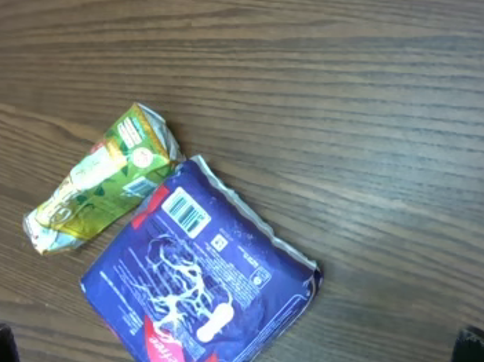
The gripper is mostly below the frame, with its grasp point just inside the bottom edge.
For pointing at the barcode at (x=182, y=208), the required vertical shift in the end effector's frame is down.
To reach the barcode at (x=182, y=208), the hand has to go left.
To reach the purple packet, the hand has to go left.
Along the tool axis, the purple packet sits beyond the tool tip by 163 millimeters.
